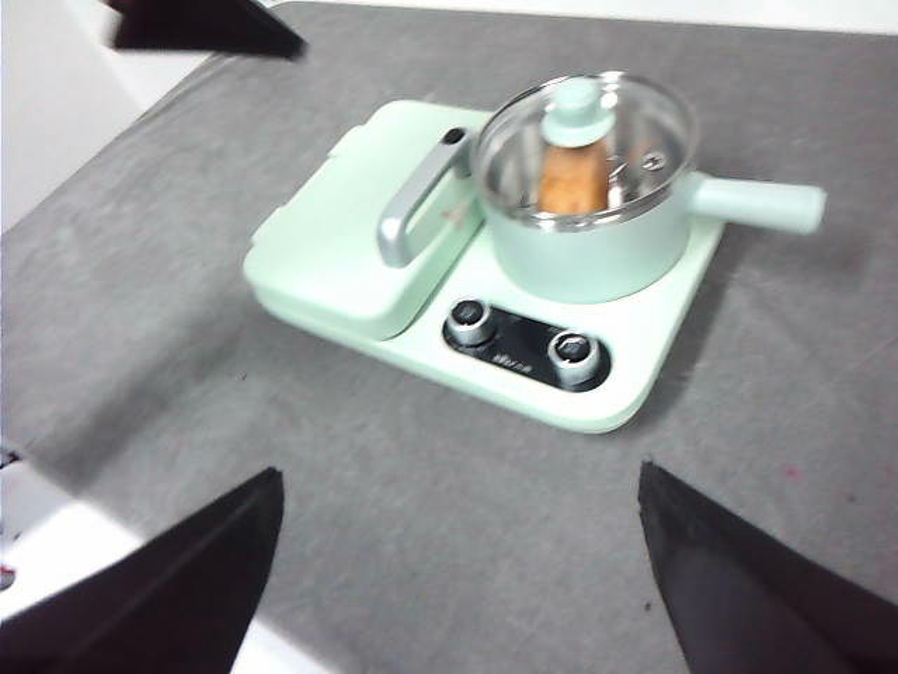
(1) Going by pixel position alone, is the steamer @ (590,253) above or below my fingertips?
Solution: above
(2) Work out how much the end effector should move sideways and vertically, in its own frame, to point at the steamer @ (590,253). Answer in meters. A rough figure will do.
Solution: right 0.09 m; down 0.03 m
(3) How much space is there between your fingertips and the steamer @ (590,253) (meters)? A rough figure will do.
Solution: 0.33 m
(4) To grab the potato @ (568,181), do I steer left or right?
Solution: right
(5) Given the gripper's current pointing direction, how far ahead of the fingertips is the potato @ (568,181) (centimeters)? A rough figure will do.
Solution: 35 cm
